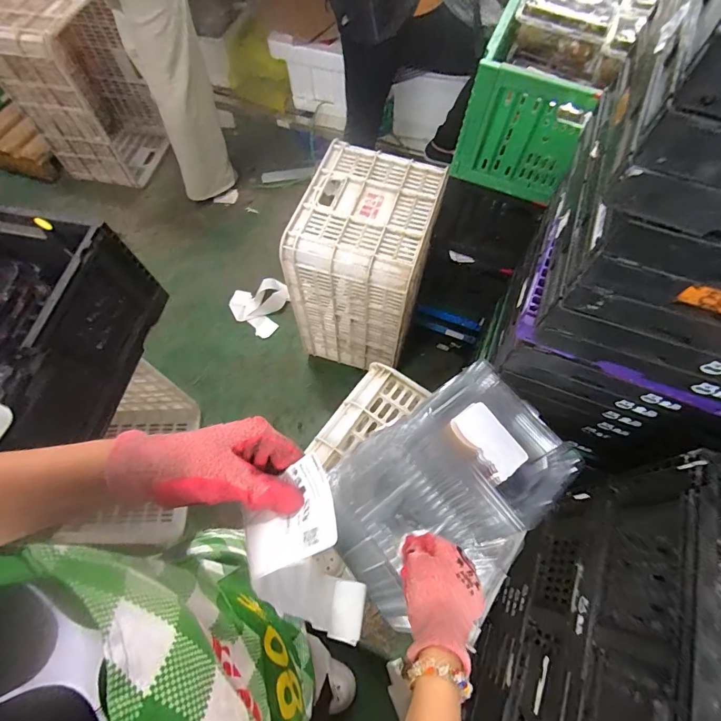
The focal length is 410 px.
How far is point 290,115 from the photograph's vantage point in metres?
1.743

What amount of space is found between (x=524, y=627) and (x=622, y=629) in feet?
0.924

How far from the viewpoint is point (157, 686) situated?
17.4 cm

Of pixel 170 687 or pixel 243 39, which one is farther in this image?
pixel 243 39

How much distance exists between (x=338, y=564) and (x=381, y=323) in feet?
2.288

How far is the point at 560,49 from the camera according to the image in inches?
30.18

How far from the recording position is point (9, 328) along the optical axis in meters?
0.786

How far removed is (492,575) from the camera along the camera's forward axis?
0.668 meters

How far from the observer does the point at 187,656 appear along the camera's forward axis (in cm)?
19.2

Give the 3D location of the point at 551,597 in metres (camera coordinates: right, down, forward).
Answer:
(0.320, 0.395, 0.679)

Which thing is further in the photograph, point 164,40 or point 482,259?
point 164,40

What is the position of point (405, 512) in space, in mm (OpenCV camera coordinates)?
(63, 215, 573)

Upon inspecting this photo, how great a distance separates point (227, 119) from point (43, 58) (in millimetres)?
694

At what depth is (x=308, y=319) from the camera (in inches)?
48.61

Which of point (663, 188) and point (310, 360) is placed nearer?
point (663, 188)

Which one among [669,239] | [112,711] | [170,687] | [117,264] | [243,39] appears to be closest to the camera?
[112,711]

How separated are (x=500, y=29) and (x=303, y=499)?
817 millimetres

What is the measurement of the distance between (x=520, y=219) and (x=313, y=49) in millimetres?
1071

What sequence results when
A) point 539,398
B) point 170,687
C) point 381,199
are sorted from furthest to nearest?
1. point 381,199
2. point 539,398
3. point 170,687

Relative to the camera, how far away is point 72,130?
5.836 ft

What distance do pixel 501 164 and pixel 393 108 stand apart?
83.7 cm

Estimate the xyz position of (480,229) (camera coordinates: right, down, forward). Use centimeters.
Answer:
(29.3, -32.0, 99.6)

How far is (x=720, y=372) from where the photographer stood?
42.4 cm
